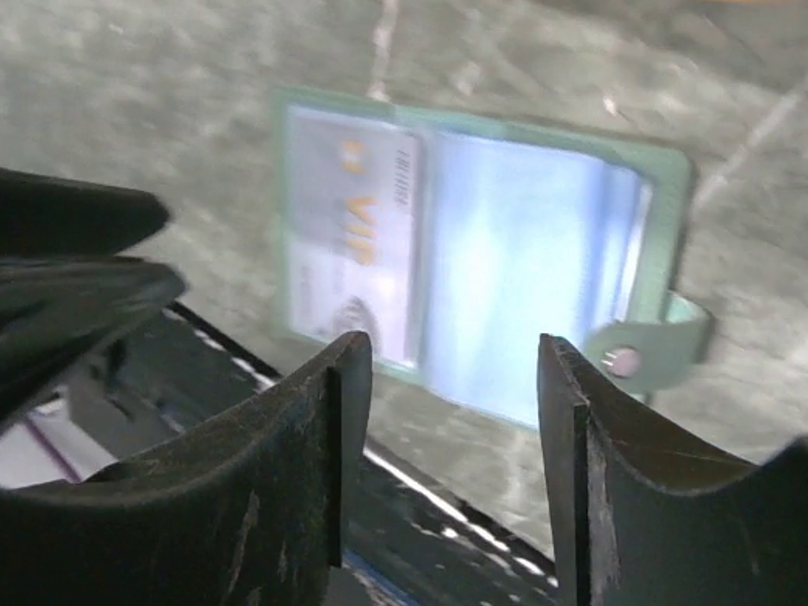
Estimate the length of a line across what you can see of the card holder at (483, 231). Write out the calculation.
True span ≈ 9.8 cm
Edge pixels: (462, 405), (506, 123)
Span in the image = √((506 − 462)² + (405 − 123)²) = 285 px
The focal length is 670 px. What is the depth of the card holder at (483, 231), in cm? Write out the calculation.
Distance = focal length × true span / span in the image = 670 × 9.8 / 285 = 23.0 cm
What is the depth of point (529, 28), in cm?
20.1
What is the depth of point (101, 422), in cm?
39.6
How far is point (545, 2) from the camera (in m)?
0.20
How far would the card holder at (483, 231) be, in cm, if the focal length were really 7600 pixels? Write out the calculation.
Distance = focal length × true span / span in the image = 7600 × 9.8 / 285 = 261.3 cm
